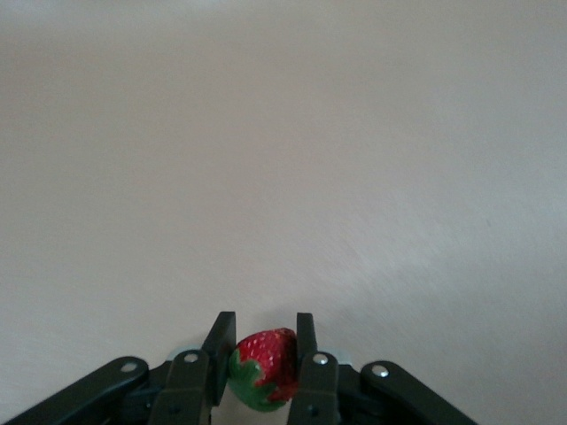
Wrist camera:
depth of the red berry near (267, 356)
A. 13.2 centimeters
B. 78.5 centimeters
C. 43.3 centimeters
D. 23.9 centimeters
A.

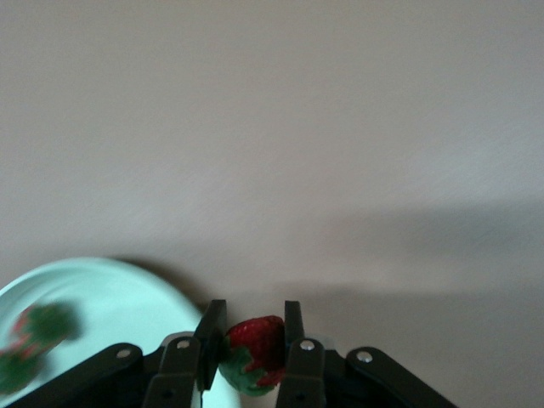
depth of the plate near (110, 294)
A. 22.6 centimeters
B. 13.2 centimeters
A.

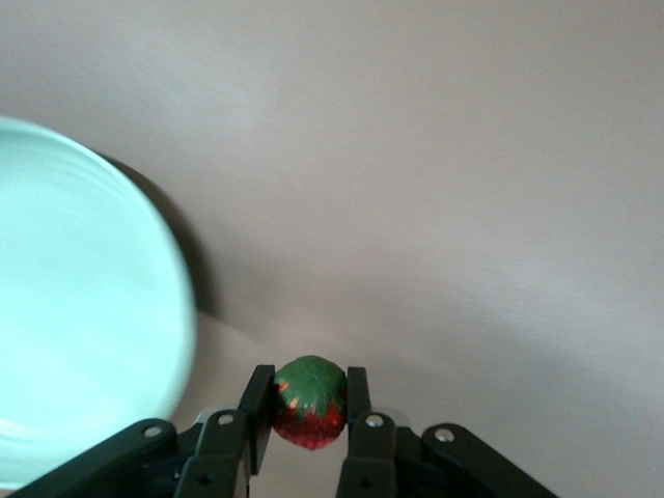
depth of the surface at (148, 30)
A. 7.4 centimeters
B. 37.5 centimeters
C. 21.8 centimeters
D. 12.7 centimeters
C.

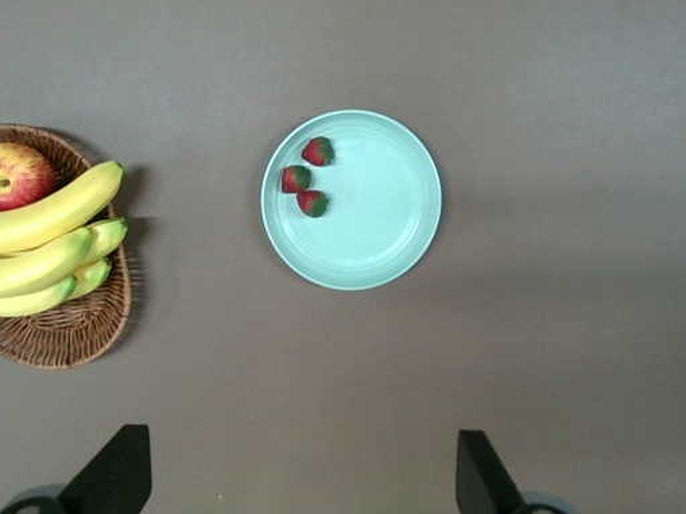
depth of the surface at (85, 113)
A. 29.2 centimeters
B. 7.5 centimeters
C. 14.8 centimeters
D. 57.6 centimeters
D.

